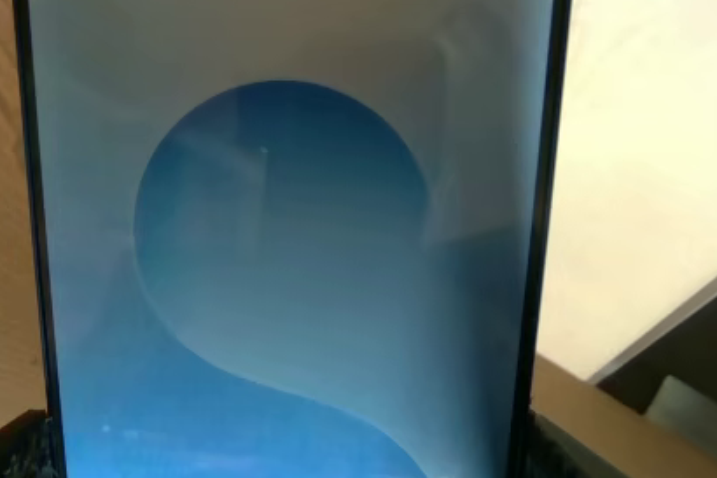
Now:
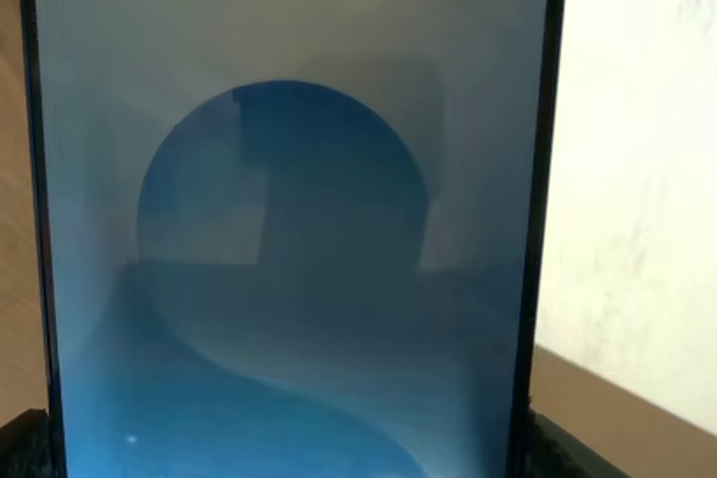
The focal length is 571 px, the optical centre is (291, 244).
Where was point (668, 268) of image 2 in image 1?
hidden
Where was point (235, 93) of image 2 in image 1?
moved
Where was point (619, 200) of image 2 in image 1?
hidden
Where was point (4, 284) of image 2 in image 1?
out of view
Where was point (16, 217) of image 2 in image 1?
out of view
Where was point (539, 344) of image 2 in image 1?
hidden
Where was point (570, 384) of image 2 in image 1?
hidden
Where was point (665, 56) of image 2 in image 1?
hidden
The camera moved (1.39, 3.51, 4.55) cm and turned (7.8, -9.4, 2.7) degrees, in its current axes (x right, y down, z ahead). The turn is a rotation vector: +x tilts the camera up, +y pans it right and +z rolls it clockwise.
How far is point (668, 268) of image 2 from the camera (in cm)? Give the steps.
Match in image 1: hidden, so can't triangulate
Estimated depth ~ 60.0 cm
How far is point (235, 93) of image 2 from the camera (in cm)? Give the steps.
Match in image 1: it moved, so can't triangulate
Estimated depth ~ 8.1 cm
